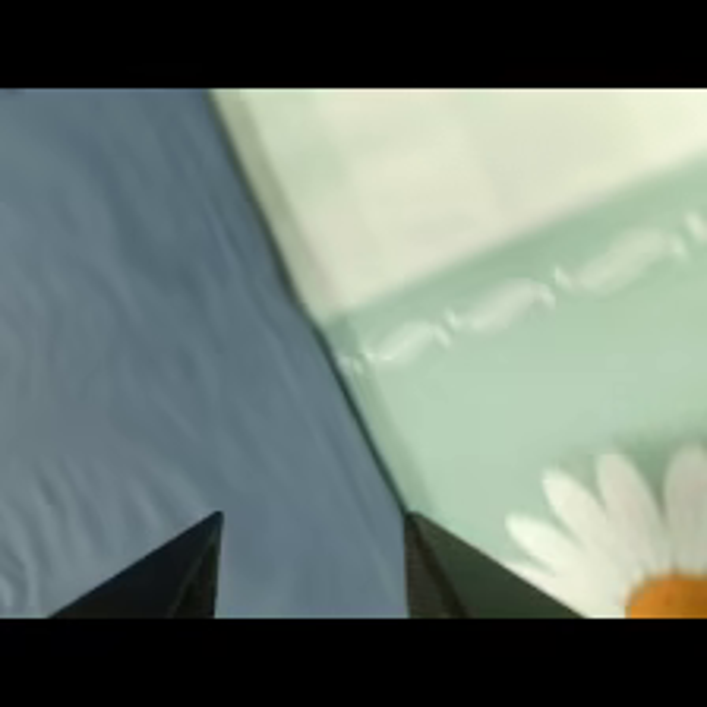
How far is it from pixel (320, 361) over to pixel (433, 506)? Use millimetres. 70 mm
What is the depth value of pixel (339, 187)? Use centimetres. 25.0 cm
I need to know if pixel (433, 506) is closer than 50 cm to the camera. Yes
